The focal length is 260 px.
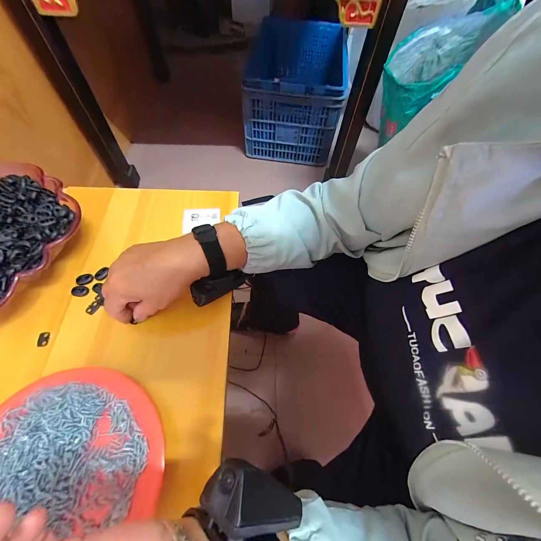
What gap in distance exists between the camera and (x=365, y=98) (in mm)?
872

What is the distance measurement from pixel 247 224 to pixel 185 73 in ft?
4.45

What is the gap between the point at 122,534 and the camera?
149 millimetres

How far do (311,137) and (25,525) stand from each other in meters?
1.26

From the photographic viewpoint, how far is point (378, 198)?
0.27 metres

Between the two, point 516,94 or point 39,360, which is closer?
point 516,94

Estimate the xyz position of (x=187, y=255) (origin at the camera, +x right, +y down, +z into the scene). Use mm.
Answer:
(-93, -17, 289)

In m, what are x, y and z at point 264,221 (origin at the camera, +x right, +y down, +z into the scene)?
(-0.007, -0.060, 0.316)

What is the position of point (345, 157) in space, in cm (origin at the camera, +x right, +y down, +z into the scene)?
(31.4, -47.6, 108.9)

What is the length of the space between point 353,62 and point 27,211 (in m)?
1.31

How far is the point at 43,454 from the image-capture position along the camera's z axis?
25.6cm

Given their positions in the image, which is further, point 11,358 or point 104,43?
point 104,43

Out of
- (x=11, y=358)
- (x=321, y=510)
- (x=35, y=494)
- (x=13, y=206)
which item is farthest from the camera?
(x=13, y=206)

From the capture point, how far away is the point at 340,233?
1.069 feet

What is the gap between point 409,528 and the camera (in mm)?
224

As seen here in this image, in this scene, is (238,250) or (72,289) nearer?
(238,250)

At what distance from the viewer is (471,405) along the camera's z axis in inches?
6.90

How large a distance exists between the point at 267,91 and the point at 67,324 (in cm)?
101.9

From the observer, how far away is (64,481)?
0.832 ft

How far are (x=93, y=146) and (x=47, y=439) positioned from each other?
1.00m

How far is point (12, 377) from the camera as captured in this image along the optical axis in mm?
305

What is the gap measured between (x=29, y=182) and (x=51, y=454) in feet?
1.21

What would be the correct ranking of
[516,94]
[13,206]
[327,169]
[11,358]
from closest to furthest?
[516,94] → [11,358] → [13,206] → [327,169]
